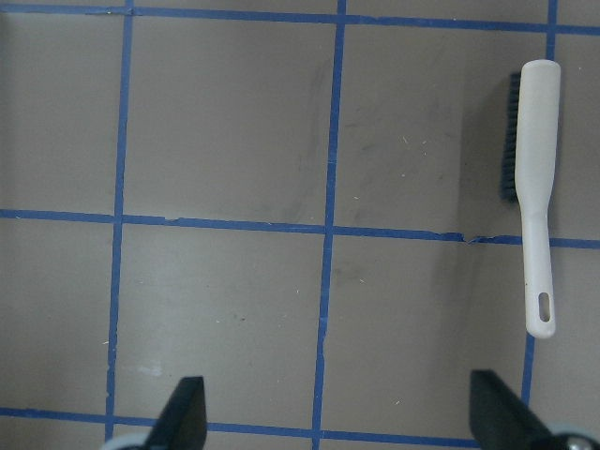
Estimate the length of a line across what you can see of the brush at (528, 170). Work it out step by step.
Actual size ≈ 26.6 cm
Edges: (526, 330), (531, 61)
Apparent size = √((531 - 526)² + (330 - 61)²) = 269 px
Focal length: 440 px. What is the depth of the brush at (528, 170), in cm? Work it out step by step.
Depth = focal length · actual size / apparent size = 440 · 26.6 / 269 = 43.5 cm
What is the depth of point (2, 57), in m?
0.501
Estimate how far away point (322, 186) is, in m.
0.495
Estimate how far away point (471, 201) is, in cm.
49.1
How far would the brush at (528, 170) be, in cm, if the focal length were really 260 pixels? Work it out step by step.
Depth = focal length · actual size / apparent size = 260 · 26.6 / 269 = 25.7 cm
